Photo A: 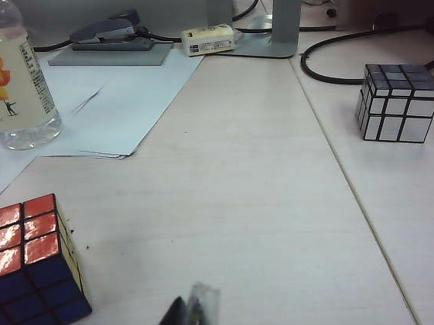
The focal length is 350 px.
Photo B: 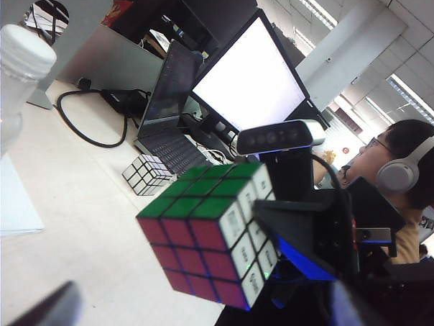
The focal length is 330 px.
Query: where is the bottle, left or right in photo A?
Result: left
